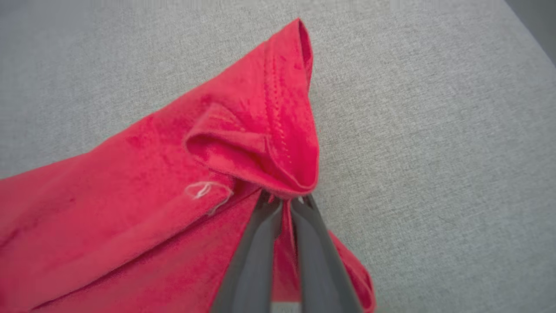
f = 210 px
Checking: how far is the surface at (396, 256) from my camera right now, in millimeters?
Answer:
121 millimeters.
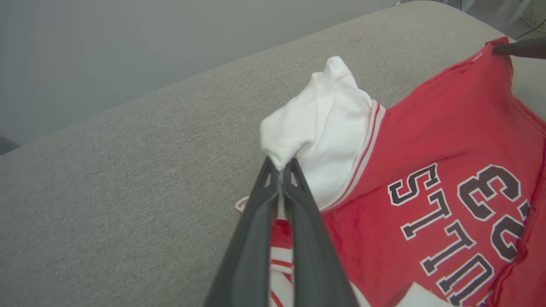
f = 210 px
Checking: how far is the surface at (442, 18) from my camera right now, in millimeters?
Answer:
429 millimeters.
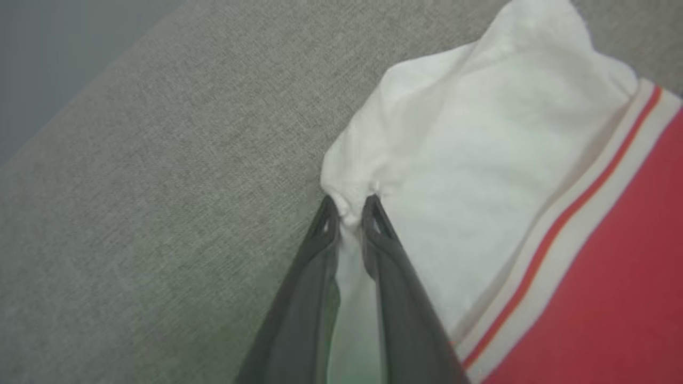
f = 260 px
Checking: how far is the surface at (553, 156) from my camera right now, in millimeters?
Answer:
94 millimeters.
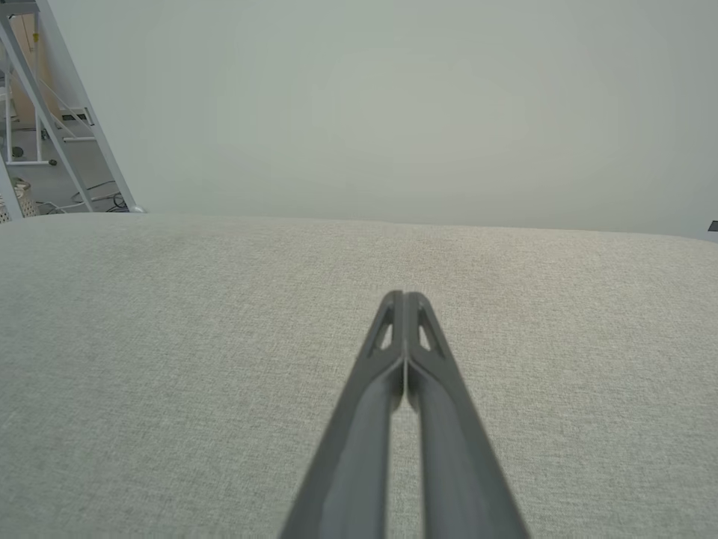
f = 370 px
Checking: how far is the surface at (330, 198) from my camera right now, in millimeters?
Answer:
712 millimeters.
